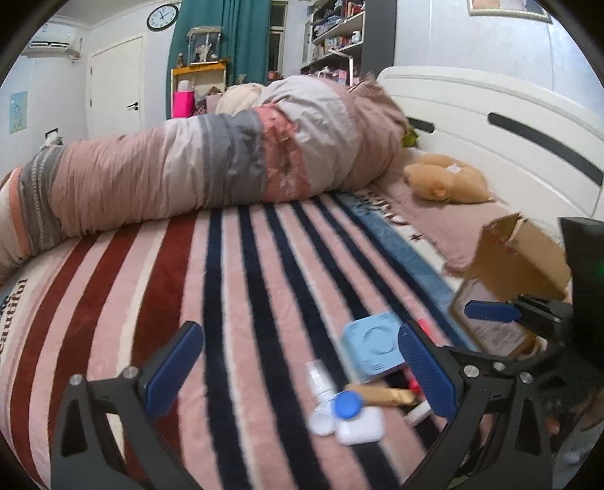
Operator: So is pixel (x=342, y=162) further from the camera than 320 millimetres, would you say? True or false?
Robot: true
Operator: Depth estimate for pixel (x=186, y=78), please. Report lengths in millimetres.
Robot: Around 1807 millimetres.
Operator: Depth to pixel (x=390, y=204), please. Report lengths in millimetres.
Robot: Depth: 640 millimetres.
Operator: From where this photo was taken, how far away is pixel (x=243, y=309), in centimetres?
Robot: Roughly 31.4 centimetres from the viewpoint.
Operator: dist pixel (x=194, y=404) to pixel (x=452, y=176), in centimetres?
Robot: My estimate is 70.2 centimetres.
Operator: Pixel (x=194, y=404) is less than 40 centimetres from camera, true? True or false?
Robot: true
